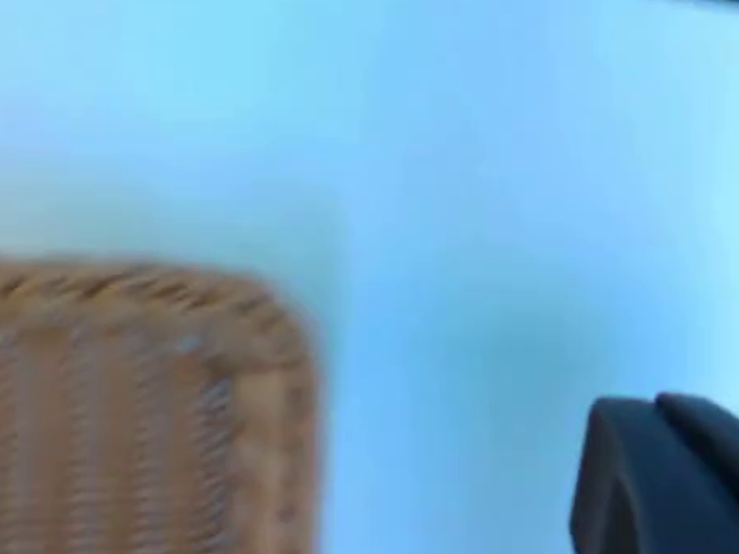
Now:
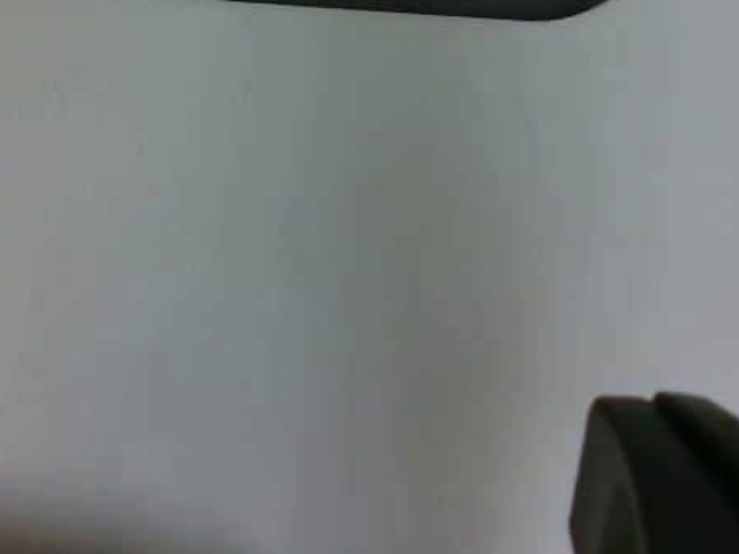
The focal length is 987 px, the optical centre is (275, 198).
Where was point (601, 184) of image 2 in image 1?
out of view
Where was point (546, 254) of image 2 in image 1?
out of view
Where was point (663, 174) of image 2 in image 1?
out of view
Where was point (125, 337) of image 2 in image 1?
[339, 296]
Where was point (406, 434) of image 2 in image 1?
hidden
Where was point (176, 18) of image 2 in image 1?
out of view
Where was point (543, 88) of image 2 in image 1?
out of view
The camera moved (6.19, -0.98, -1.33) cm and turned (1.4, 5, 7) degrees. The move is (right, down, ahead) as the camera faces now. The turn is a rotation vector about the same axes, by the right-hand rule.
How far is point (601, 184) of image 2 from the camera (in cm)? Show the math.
Match in image 1: out of view, so can't triangulate
Estimated depth ≈ 41.1 cm
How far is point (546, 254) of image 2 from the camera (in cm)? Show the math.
Match in image 1: out of view, so can't triangulate
Estimated depth ≈ 40.9 cm
